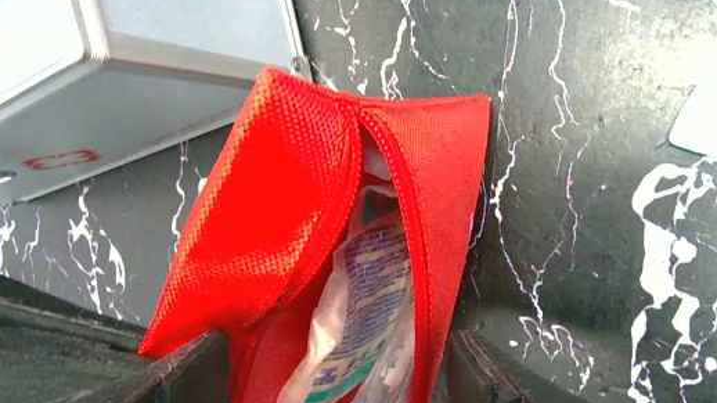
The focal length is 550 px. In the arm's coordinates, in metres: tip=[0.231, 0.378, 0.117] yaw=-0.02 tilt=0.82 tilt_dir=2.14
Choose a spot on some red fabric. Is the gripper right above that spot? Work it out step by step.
Red fabric: pixel (265, 226)
Spot straight below the gripper: (347, 334)
Gap right in the picture ≈ -0.005 m
Gap up in the picture ≈ 0.033 m
Picture right, in the arm's axes = (cos(yaw), sin(yaw)) = (cos(-0.02), sin(-0.02)) = (1.000, -0.020)
Picture up, in the arm's axes = (-sin(yaw), cos(yaw)) = (0.020, 1.000)
Move = gap right * picture right + gap up * picture up = -0.005 * (1.000, -0.020) + 0.033 * (0.020, 1.000) = (-0.004, 0.033) m
New position = tip + move = (0.231, 0.378) + (-0.004, 0.033) = (0.227, 0.411) m
Distance to move = sqrt((-0.004)^2 + 0.033^2) = 0.033 m
Lined up (within 0.02 m)? 0.033 >= 0.02, so no
